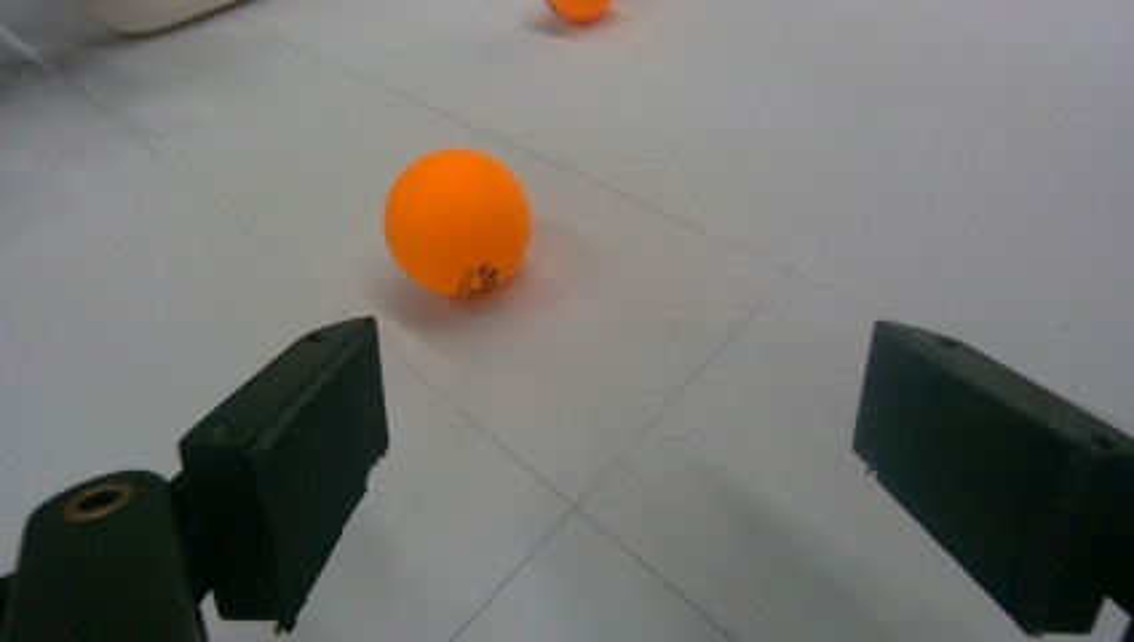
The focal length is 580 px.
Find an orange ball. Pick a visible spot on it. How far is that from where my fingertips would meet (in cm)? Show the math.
Where the fingertips would meet: at (612, 354), depth ≈ 11.2 cm
Orange ball: at (458, 218), depth ≈ 14.6 cm
Ahead = object depth - fingertip depth = 14.6 - 11.2 = 3.4 cm
Right of the fingertips ≈ -3.6 cm
Down from the fingertips ≈ -3.2 cm
Distance = sqrt(ahead^2 + right^2 + down^2) = sqrt(3.4^2 + (-3.6)^2 + (-3.2)^2) = 5.9 cm
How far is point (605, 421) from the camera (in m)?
0.14
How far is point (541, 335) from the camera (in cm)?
16.0
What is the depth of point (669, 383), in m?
0.15
